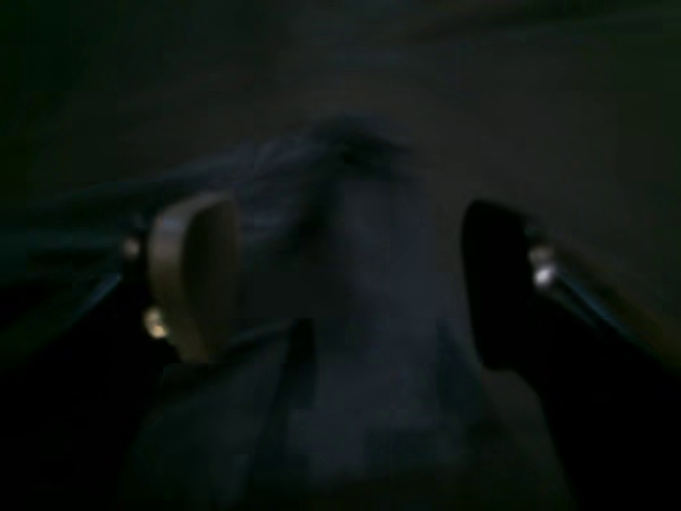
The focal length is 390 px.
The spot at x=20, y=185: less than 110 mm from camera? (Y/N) N
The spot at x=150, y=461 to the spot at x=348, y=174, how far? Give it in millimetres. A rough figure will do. Roughly 201 mm in a straight line.
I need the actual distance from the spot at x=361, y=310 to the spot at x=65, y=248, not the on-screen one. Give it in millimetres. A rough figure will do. 185 mm
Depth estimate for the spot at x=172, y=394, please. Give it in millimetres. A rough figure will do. 225 mm.
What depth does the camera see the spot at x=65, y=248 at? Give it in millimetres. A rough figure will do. Maybe 240 mm.
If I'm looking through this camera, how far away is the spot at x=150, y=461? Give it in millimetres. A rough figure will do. The camera is 221 mm from the spot at x=150, y=461.
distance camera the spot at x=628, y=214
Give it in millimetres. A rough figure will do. Close to 222 mm.
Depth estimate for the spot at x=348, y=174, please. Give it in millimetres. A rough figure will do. I'd say 235 mm.
